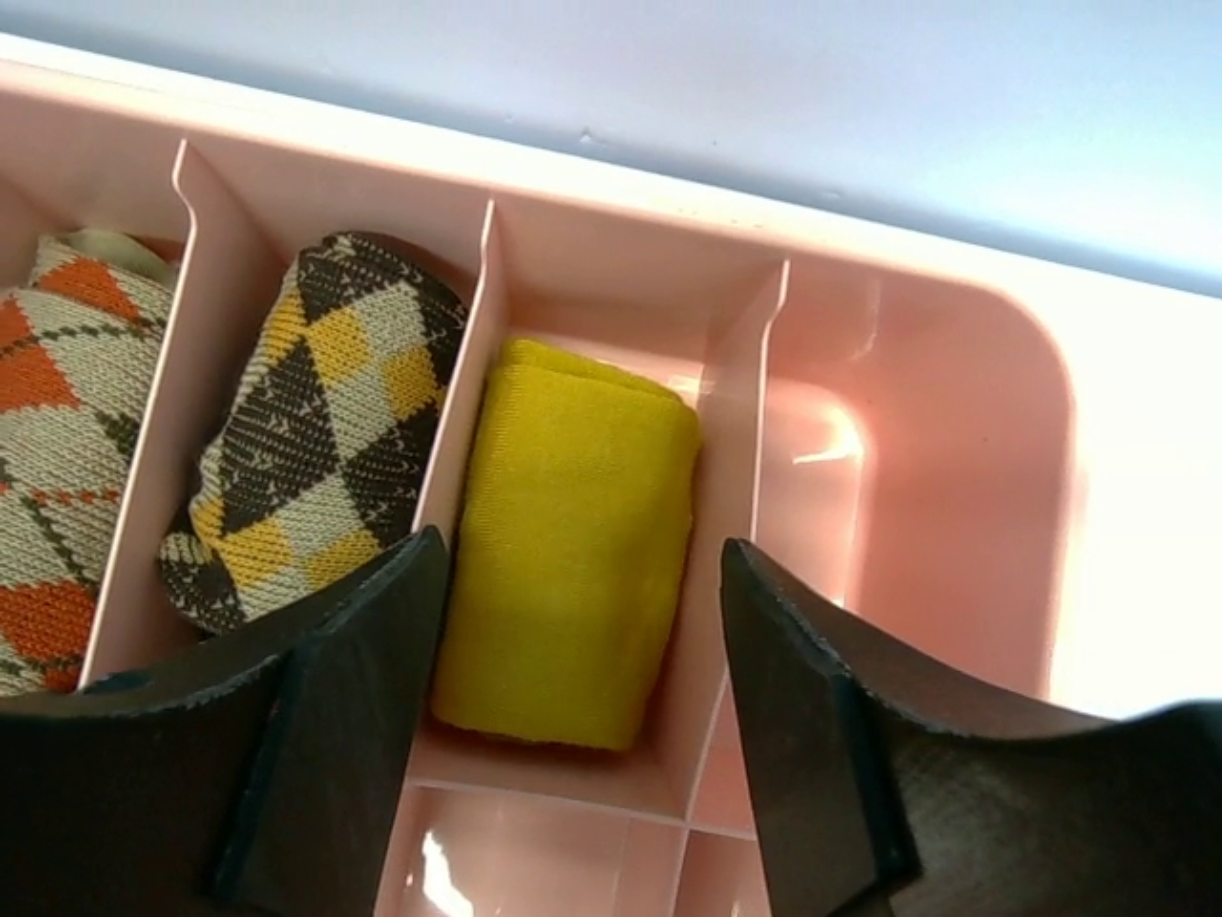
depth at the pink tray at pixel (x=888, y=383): 7.5 inches
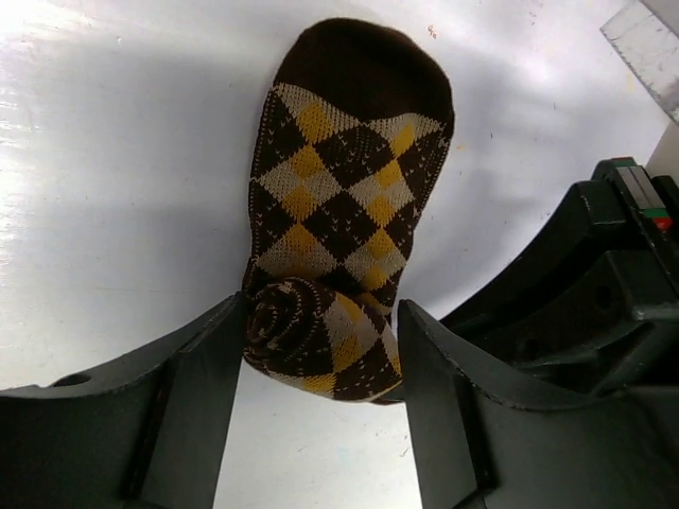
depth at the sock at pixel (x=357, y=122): 6.4 inches
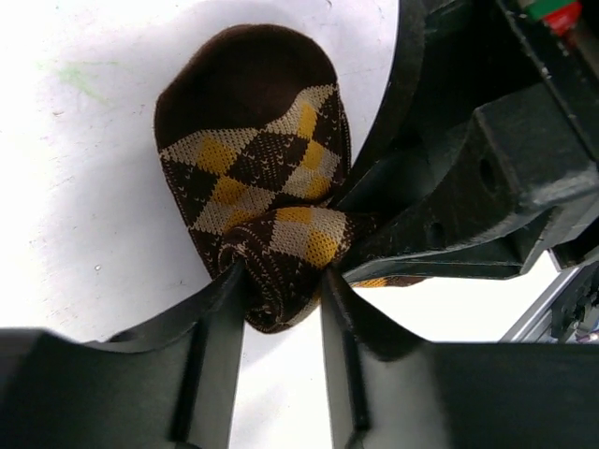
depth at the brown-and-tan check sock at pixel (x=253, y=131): 5.6 inches
